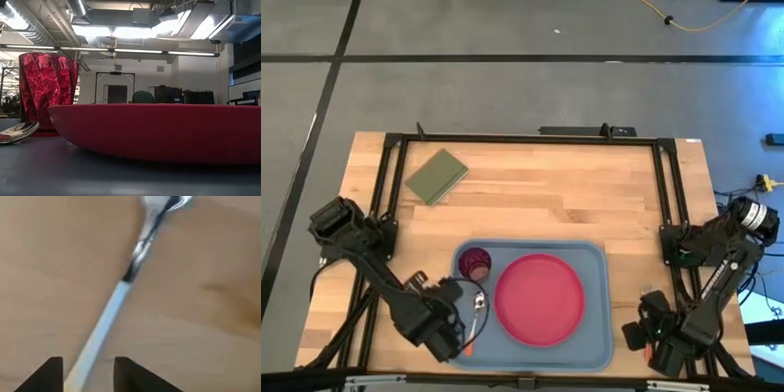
Find the distance between the point at (87,368) and the camera. Answer in centimeters.
Answer:
Around 15 cm.
What's the range from the camera to the point at (178,348)? Answer in centimeters.
Answer:
I'd estimate 15 cm.
Does the gap between the lens and the fork at (147,225) exceed 30 cm? (yes/no)
Answer:
No
